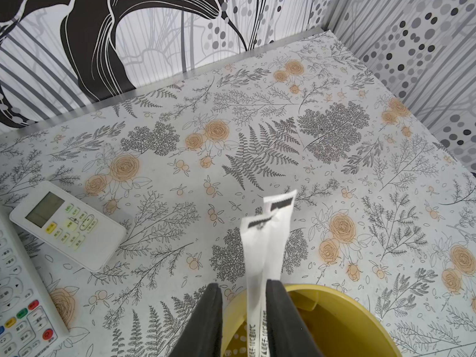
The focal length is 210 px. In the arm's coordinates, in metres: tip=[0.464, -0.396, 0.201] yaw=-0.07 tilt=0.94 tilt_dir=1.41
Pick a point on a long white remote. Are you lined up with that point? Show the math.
Long white remote: pixel (24, 323)
Spot straight below the gripper: (241, 290)
Error right in the picture: about -0.199 m
Error up in the picture: about -0.029 m
Picture right, in the arm's axes = (cos(yaw), sin(yaw)) = (cos(-0.07), sin(-0.07)) = (0.998, -0.070)
Picture up, in the arm's axes = (-sin(yaw), cos(yaw)) = (0.070, 0.998)
Move = error right * picture right + error up * picture up = -0.199 * (0.998, -0.070) + (-0.029) * (0.070, 0.998) = (-0.201, -0.015) m
Goal = tip + move = (0.464, -0.396) + (-0.201, -0.015) = (0.263, -0.411) m
Length of the move = sqrt((-0.201)^2 + (-0.015)^2) = 0.202 m
Lined up (within 0.02 m)? 0.202 >= 0.02, so no
